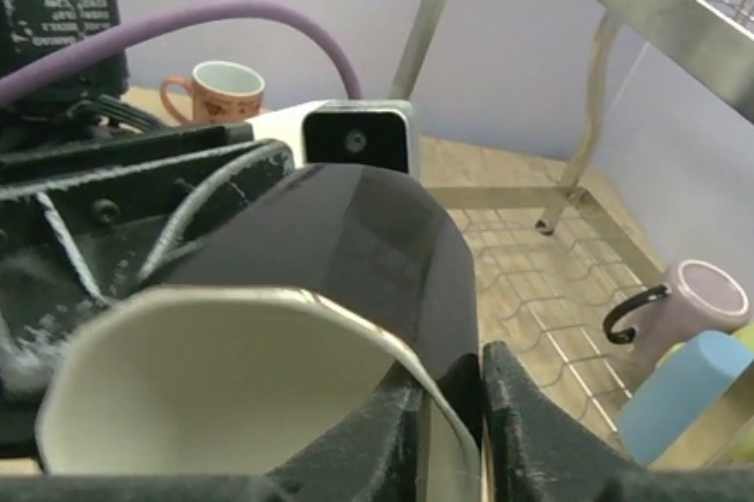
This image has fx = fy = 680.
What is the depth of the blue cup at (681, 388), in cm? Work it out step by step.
Physical size ≈ 11.6 cm
Endpoints: (626, 444), (732, 338)
Apparent size = √((732 − 626)² + (444 − 338)²) = 150 px
Depth = focal length × physical size ÷ apparent size = 680 × 11.6 ÷ 150 = 52.6 cm
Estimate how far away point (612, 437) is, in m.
0.599
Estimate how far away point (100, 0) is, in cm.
24.6
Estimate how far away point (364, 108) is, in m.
0.254
